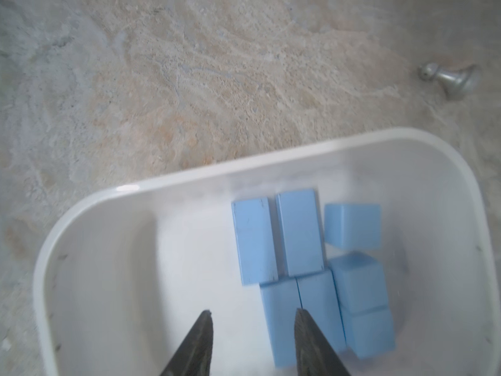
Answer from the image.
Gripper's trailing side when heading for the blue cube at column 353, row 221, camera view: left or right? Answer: left
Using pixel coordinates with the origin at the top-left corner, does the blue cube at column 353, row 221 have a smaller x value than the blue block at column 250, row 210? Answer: no
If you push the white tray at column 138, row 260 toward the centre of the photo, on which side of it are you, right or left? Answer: left
